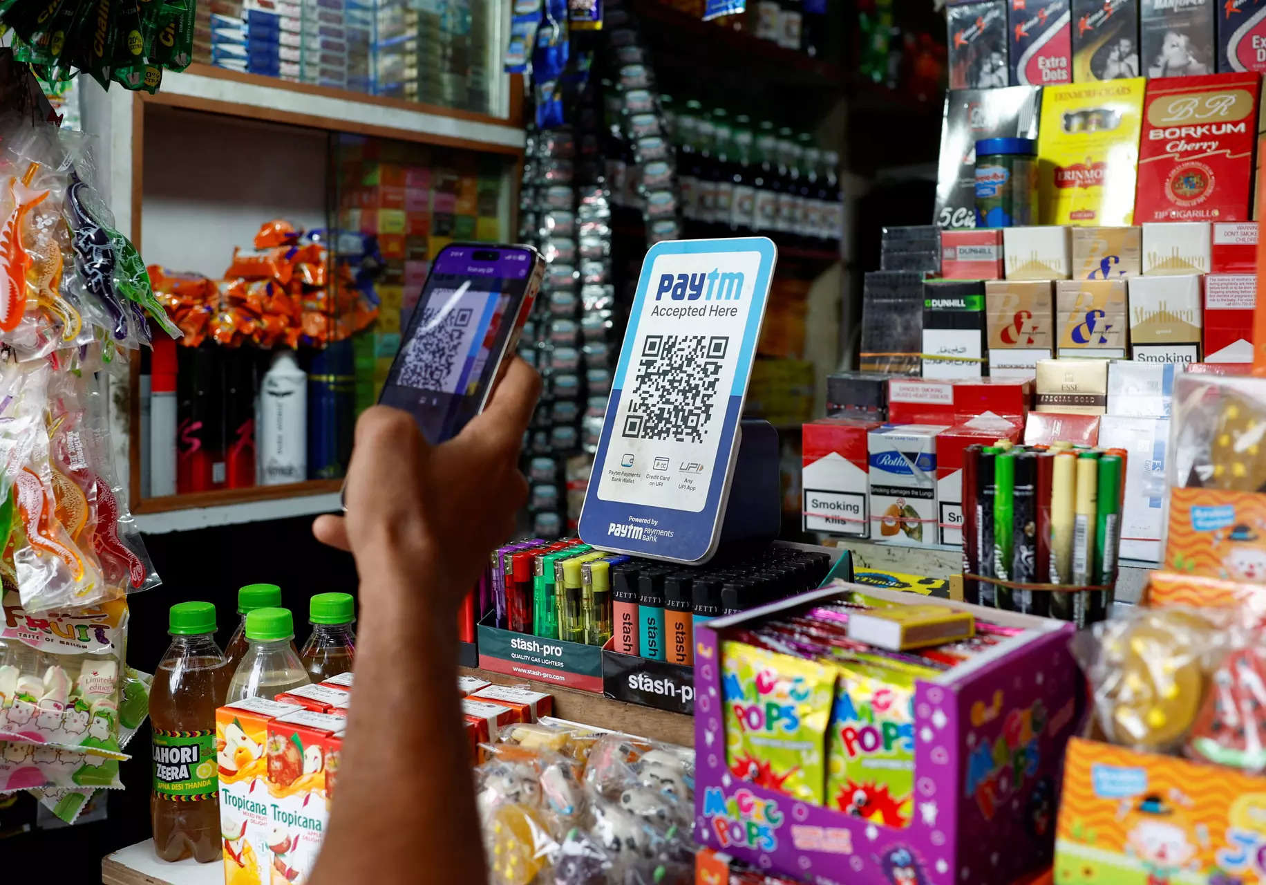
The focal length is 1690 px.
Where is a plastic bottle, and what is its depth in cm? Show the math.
Pixel: (188, 737)
Edge pixels: (182, 859), (193, 603)
Span in the image = √((193 − 182)² + (859 − 603)²) = 256 px
Actual span ≈ 17.8 cm
Distance = focal length × actual span / span in the image = 1690 × 17.8 / 256 = 117.5 cm
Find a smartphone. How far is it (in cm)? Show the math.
Pixel: (462, 334)
Edge pixels: (417, 420), (508, 246)
Span in the image = √((508 − 417)² + (420 − 246)²) = 196 px
Actual span ≈ 12.8 cm
Distance = focal length × actual span / span in the image = 1690 × 12.8 / 196 = 110.4 cm
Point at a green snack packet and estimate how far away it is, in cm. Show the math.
Pixel: (873, 744)
Edge pixels: (871, 664), (873, 822)
Span in the image = √((873 − 871)² + (822 − 664)²) = 158 px
Actual span ≈ 8.2 cm
Distance = focal length × actual span / span in the image = 1690 × 8.2 / 158 = 87.7 cm
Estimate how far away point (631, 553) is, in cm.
117.2
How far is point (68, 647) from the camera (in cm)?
126.1
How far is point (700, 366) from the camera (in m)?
1.18
